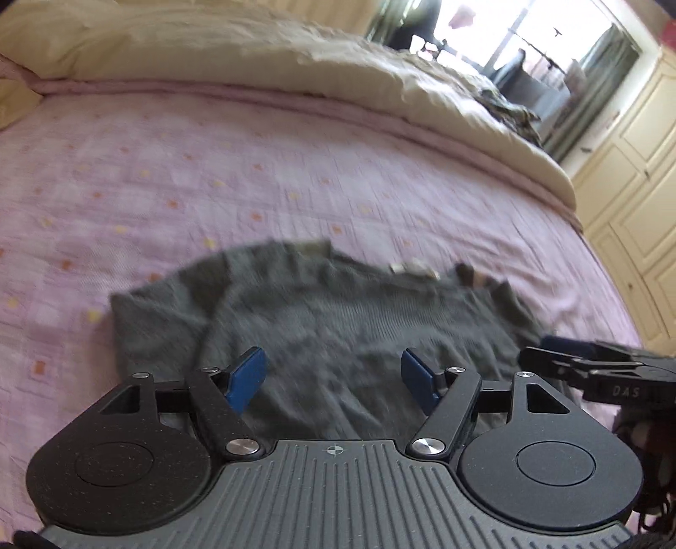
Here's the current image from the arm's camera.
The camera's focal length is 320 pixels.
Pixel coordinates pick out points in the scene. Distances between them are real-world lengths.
| direct distance the spot at pixel x=297, y=349–the spot at pixel x=284, y=47 | 470 millimeters |
| direct distance the spot at pixel x=538, y=105–the spot at pixel x=527, y=82 | 178 millimeters |
| direct distance the spot at pixel x=280, y=373–the spot at pixel x=482, y=226 | 399 millimeters |
| range to the spot at pixel x=538, y=105 | 1508 millimeters |
| the spot at pixel x=242, y=102 camera range | 425 millimeters |
